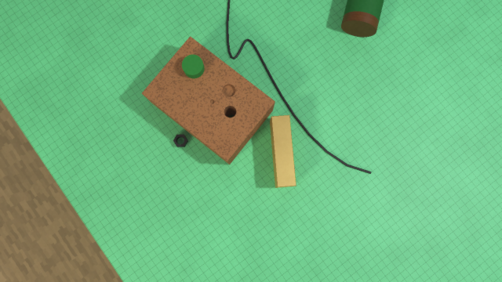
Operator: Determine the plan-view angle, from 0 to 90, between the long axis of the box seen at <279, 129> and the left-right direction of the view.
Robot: ~86 deg
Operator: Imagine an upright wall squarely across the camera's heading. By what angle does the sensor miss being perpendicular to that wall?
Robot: ~8 deg
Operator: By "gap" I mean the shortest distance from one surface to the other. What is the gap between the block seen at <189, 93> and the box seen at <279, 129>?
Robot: ~7 mm
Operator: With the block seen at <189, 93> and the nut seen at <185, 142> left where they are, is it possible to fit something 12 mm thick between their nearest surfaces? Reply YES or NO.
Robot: NO
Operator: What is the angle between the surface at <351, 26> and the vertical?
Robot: ~0 deg
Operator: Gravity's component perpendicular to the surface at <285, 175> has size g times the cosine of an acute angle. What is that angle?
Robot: ~0 deg
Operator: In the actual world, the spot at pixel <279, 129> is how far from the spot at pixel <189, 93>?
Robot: ~140 mm
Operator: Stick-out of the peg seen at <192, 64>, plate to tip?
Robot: ~17 mm
